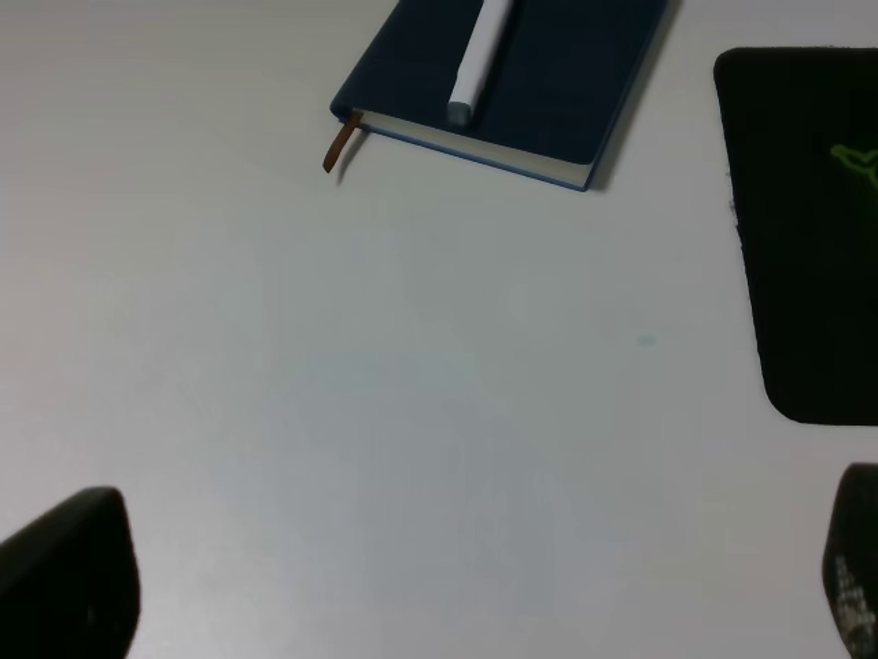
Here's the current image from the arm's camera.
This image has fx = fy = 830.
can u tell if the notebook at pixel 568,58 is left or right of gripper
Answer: Going by the photo, right.
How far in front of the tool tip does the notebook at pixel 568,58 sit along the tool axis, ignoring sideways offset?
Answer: 40.5 cm or so.
